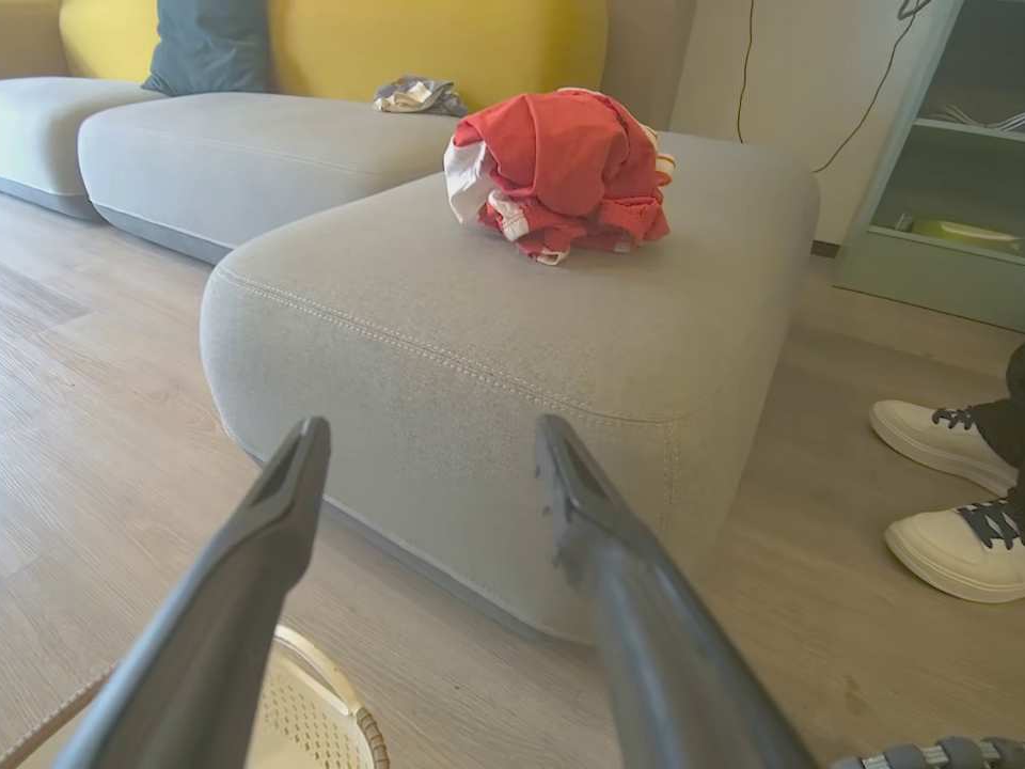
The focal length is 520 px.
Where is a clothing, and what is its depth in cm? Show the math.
Location: (563, 171)
Edges: (547, 93), (572, 246)
Span in pixels = sqrt((572 - 547)^2 + (246 - 93)^2) = 155 px
Actual span: about 13.7 cm
Distance from the camera = focal length * actual span / span in pixels = 520 * 13.7 / 155 = 46.0 cm
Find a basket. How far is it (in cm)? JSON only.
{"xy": [313, 717], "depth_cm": 41.6}
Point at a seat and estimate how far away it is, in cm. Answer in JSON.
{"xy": [462, 319], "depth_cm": 43.1}
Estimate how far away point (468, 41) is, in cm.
118.6
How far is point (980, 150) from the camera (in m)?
1.117
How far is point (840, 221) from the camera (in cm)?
143.8
